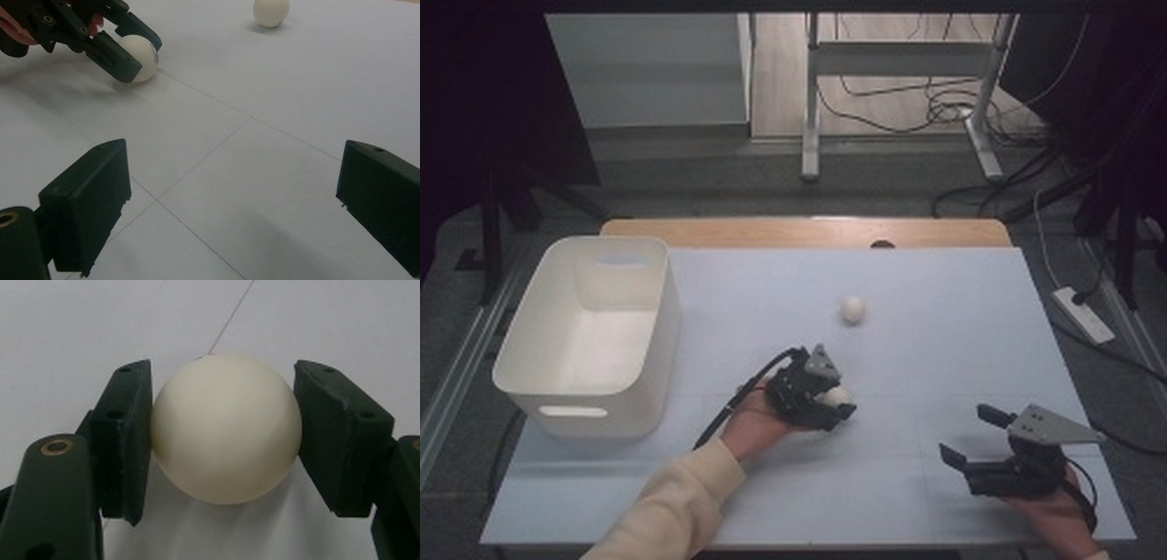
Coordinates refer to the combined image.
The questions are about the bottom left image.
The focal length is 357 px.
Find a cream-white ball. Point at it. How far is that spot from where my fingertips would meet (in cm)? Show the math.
Where the fingertips would meet: at (215, 405), depth ~ 10.8 cm
Cream-white ball: at (227, 428), depth ~ 8.4 cm
Forward = object depth - fingertip depth = 8.4 - 10.8 = -2.4 cm
Right of the fingertips ~ 0.2 cm
Down from the fingertips ~ 0.6 cm
Straight-line distance = sqrt(forward**2 + right**2 + down**2) = sqrt((-2.4)**2 + 0.2**2 + 0.6**2) = 2.5 cm
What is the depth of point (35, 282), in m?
0.135
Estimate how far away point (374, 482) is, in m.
0.082
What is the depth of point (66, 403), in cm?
11.7
